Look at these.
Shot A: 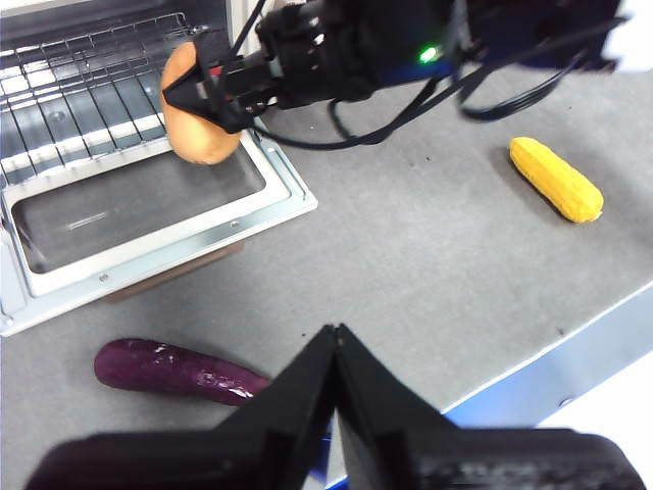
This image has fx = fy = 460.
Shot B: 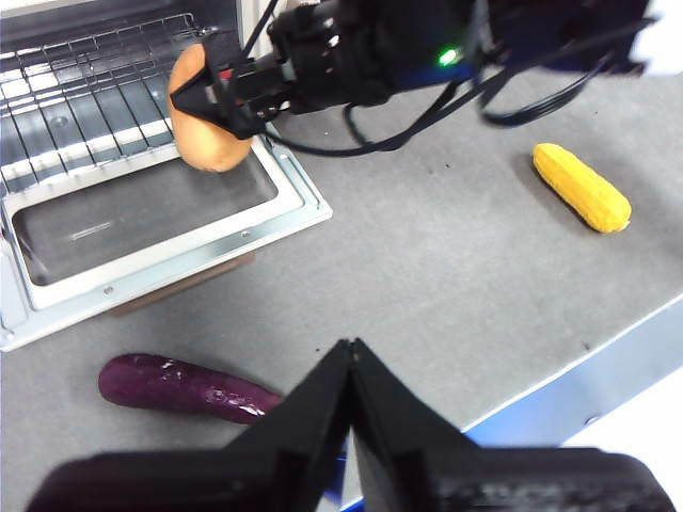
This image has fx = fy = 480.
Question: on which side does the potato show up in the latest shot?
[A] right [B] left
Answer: B

